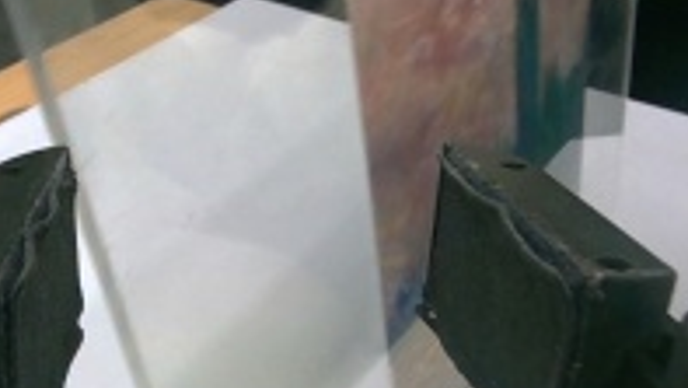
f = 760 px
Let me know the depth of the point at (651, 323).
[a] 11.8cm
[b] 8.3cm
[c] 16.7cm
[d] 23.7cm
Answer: [b]
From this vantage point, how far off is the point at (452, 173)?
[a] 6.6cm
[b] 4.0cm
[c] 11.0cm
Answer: [c]
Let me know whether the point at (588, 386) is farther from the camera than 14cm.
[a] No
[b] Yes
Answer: [a]
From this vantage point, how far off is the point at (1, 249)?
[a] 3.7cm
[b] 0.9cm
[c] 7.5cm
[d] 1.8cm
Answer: [c]
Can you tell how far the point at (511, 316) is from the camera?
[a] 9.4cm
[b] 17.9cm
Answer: [a]
